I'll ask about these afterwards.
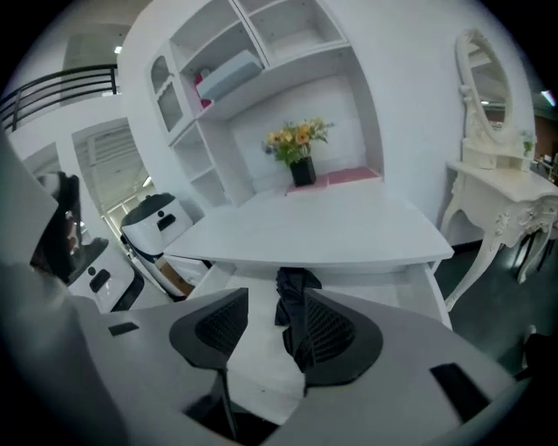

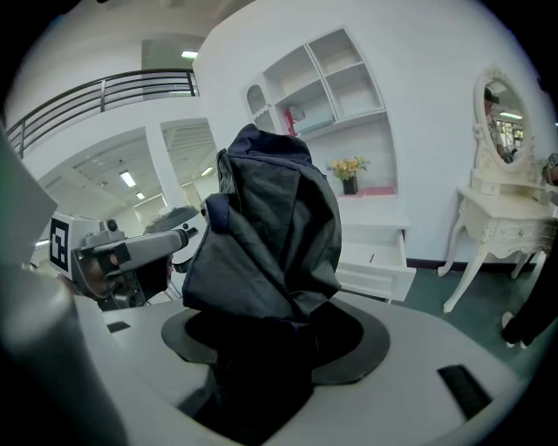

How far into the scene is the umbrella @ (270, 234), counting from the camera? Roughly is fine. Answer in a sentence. From the viewpoint of this photo, the umbrella @ (270, 234) is 3 in away.
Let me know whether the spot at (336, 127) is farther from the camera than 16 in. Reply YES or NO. YES
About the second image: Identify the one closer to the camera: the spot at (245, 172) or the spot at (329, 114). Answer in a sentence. Of the spot at (329, 114) and the spot at (245, 172), the one nearer the lens is the spot at (245, 172).
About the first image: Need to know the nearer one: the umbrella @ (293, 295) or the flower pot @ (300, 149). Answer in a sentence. From the camera's viewpoint, the closer of the umbrella @ (293, 295) and the flower pot @ (300, 149) is the umbrella.
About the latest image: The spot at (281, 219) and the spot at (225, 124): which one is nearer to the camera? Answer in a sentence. For the spot at (281, 219) versus the spot at (225, 124), closer to the camera is the spot at (281, 219).
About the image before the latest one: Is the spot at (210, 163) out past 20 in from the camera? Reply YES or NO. YES
